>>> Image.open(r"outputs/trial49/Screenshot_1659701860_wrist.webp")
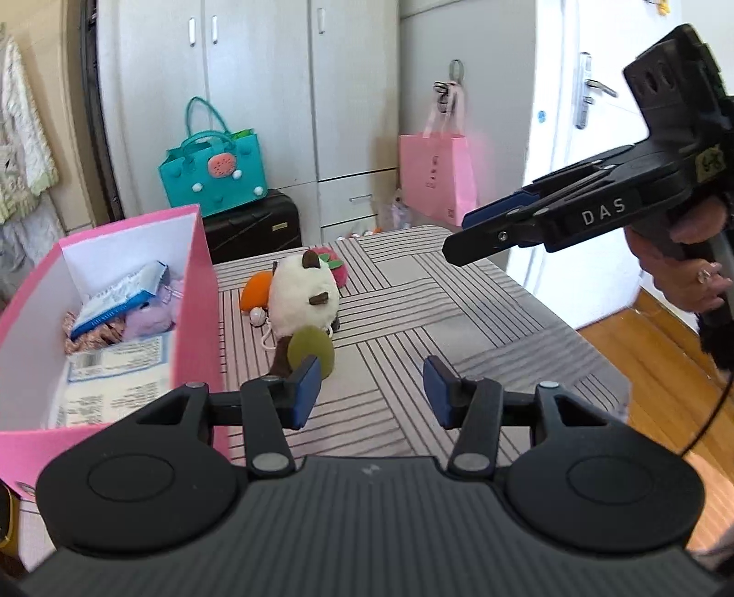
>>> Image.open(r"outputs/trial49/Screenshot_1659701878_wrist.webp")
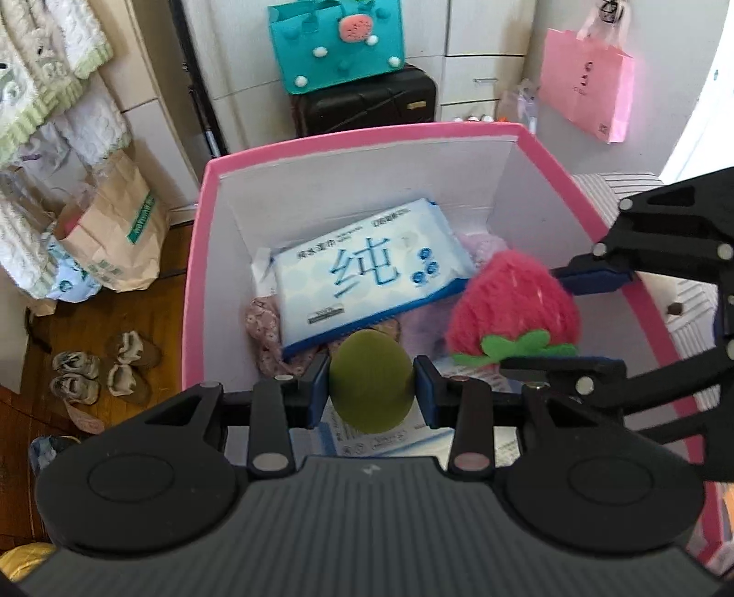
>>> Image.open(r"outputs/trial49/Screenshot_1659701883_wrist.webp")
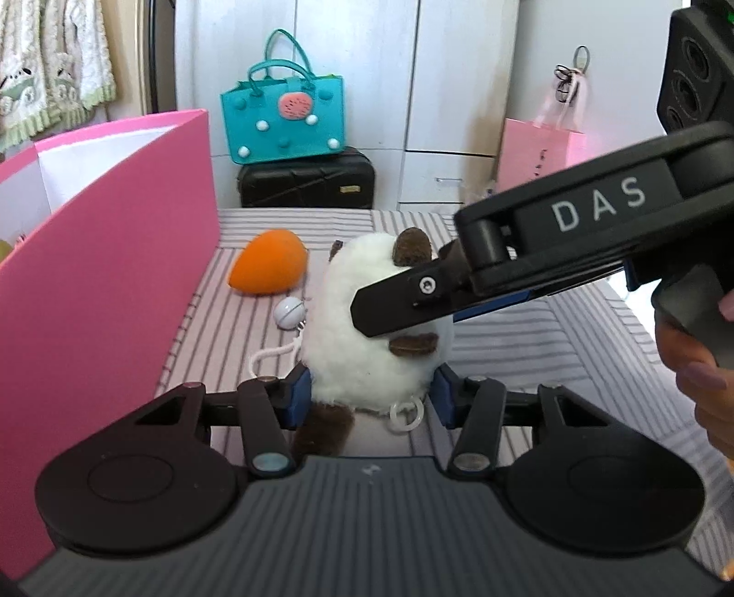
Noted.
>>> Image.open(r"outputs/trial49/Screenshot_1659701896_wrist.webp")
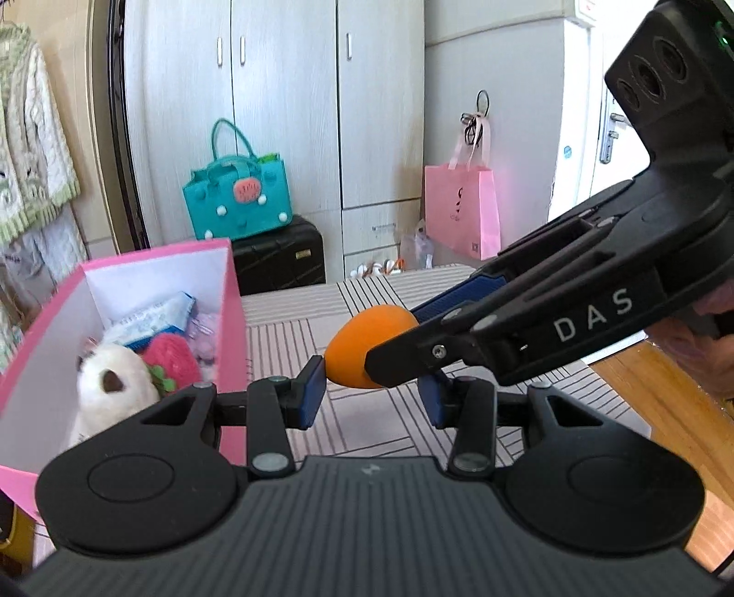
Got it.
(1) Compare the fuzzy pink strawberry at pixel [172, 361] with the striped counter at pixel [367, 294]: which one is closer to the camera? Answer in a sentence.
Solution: In this photo, of the fuzzy pink strawberry at pixel [172, 361] and the striped counter at pixel [367, 294], the one closer to the camera is the fuzzy pink strawberry.
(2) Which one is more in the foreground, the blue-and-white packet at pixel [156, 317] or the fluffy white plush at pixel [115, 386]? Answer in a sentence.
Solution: Between the blue-and-white packet at pixel [156, 317] and the fluffy white plush at pixel [115, 386], the one that comes first in depth is the fluffy white plush.
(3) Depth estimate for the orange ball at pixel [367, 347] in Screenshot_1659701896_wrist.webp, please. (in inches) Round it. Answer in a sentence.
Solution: The orange ball at pixel [367, 347] in Screenshot_1659701896_wrist.webp sits 6 inches from the camera.
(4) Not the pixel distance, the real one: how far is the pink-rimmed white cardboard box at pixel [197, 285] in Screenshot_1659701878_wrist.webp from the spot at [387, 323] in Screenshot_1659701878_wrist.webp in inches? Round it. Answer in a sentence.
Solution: The distance of the pink-rimmed white cardboard box at pixel [197, 285] in Screenshot_1659701878_wrist.webp from the spot at [387, 323] in Screenshot_1659701878_wrist.webp is about 4 inches.
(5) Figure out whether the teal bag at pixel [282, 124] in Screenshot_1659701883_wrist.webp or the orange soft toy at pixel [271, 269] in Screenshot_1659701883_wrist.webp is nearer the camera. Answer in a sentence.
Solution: Looking at the orange soft toy at pixel [271, 269] in Screenshot_1659701883_wrist.webp and the teal bag at pixel [282, 124] in Screenshot_1659701883_wrist.webp, the camera sits closer to the orange soft toy.
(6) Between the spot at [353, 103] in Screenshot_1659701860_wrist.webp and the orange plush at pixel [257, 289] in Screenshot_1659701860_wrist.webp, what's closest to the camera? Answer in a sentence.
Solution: The nearer to the camera, of the spot at [353, 103] in Screenshot_1659701860_wrist.webp and the orange plush at pixel [257, 289] in Screenshot_1659701860_wrist.webp, is the orange plush at pixel [257, 289] in Screenshot_1659701860_wrist.webp.
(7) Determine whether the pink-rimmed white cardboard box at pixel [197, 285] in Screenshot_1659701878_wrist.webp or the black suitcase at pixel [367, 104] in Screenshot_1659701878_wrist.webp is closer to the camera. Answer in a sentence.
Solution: Of the pink-rimmed white cardboard box at pixel [197, 285] in Screenshot_1659701878_wrist.webp and the black suitcase at pixel [367, 104] in Screenshot_1659701878_wrist.webp, the camera is closer to the pink-rimmed white cardboard box.
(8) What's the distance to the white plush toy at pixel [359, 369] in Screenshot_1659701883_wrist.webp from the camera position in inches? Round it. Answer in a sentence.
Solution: Measured from the camera, the white plush toy at pixel [359, 369] in Screenshot_1659701883_wrist.webp is 5 inches away.
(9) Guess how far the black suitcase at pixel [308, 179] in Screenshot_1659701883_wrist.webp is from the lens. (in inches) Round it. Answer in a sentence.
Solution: The distance from the camera to the black suitcase at pixel [308, 179] in Screenshot_1659701883_wrist.webp is 32 inches.
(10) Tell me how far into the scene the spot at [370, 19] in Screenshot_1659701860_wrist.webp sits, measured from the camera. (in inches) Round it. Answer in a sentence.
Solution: The distance between the lens and the spot at [370, 19] in Screenshot_1659701860_wrist.webp is 38 inches.
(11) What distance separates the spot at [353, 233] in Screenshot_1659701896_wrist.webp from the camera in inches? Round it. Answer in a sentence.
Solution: Measured from the camera, the spot at [353, 233] in Screenshot_1659701896_wrist.webp is 52 inches away.
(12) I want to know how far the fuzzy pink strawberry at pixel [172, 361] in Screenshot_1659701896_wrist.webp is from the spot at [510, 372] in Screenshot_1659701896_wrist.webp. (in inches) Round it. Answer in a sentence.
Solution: Between the fuzzy pink strawberry at pixel [172, 361] in Screenshot_1659701896_wrist.webp and the spot at [510, 372] in Screenshot_1659701896_wrist.webp, the distance is 11 inches.
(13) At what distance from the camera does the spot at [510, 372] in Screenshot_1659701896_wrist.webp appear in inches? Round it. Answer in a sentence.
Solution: The spot at [510, 372] in Screenshot_1659701896_wrist.webp sits 3 inches from the camera.
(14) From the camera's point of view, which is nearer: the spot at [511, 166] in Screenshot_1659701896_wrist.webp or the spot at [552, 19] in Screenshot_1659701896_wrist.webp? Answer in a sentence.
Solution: Weighing the spot at [511, 166] in Screenshot_1659701896_wrist.webp against the spot at [552, 19] in Screenshot_1659701896_wrist.webp for camera distance, the nearer is the spot at [552, 19] in Screenshot_1659701896_wrist.webp.
